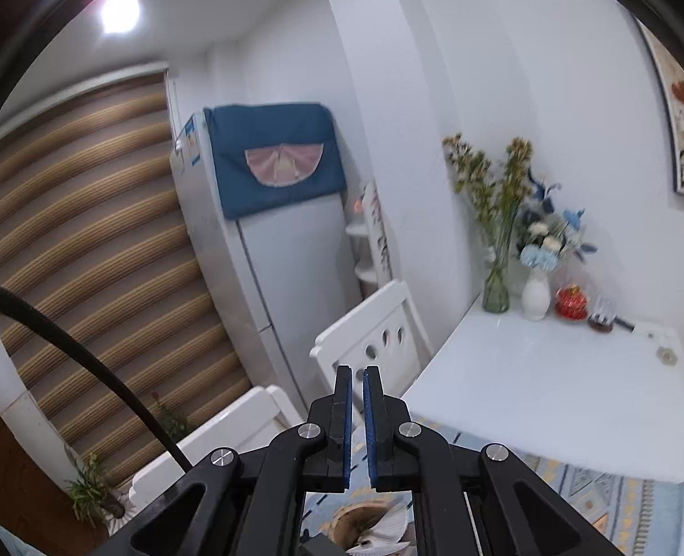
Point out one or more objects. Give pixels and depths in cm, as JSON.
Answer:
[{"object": "fridge", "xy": [277, 255], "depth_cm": 96.3}]

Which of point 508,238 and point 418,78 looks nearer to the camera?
point 418,78

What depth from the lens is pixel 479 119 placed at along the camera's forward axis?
0.653 meters

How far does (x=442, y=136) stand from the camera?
0.624m

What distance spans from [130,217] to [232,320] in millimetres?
754

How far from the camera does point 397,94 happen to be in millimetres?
638

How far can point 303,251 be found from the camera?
3.393ft

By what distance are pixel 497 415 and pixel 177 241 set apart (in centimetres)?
148.7

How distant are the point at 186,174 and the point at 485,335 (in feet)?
3.756

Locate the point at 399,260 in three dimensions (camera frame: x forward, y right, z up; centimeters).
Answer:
(88.2, 18.3, 5.8)

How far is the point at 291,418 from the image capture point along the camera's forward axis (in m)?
0.458

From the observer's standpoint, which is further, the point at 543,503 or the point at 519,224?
the point at 519,224

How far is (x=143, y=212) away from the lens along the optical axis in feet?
3.629

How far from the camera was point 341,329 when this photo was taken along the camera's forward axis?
589mm

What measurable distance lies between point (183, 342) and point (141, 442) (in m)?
0.664

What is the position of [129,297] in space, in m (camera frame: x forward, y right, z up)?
(1.083, -1.054, -0.069)

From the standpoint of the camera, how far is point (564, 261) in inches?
25.31

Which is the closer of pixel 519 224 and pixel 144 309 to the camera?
pixel 519 224
